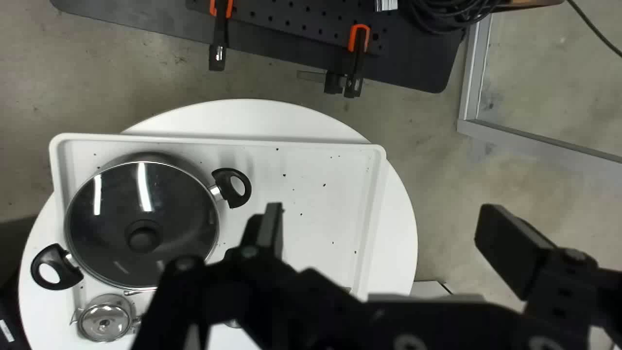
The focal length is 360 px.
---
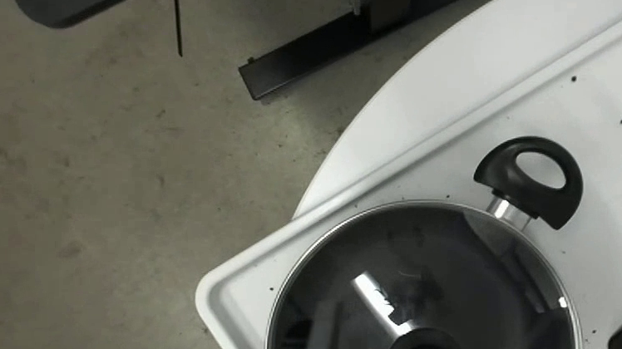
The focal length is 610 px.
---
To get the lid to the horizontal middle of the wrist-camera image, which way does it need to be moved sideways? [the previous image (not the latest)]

Right.

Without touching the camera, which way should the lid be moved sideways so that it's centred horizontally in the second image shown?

Left.

